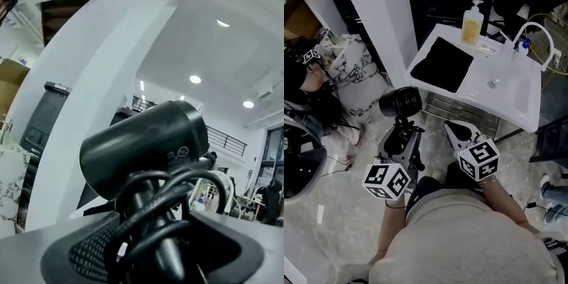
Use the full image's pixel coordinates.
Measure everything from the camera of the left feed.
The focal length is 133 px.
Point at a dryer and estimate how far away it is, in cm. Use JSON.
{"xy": [146, 140], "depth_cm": 8.7}
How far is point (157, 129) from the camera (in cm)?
8.8
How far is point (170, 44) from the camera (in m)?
4.429
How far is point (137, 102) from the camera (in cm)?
665.0
